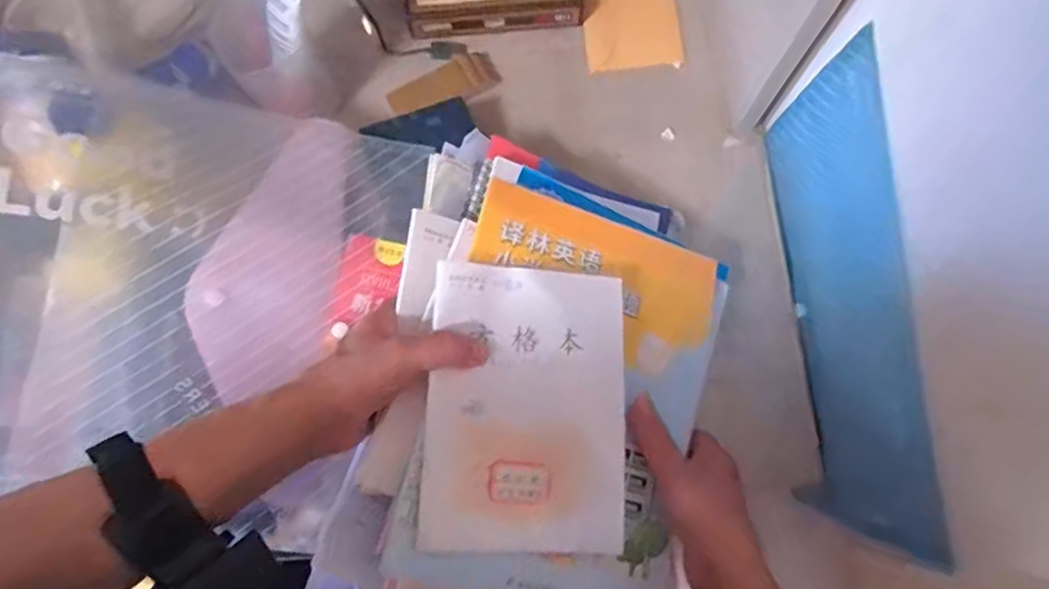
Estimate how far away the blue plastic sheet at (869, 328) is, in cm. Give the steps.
Endpoints: (851, 37), (927, 564)
Actual size ≈ 37.4 cm
Apparent size = √((927 - 851)² + (564 - 37)²) = 532 px
Focal length ≈ 630 px
Depth = focal length × actual size / apparent size = 630 × 37.4 / 532 = 44.3 cm
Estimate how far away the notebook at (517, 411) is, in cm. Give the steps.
Endpoints: (518, 267), (518, 551)
Actual size ≈ 17.9 cm
Apparent size = 551 - 267 = 284 px
Depth = focal length × actual size / apparent size = 630 × 17.9 / 284 = 39.7 cm
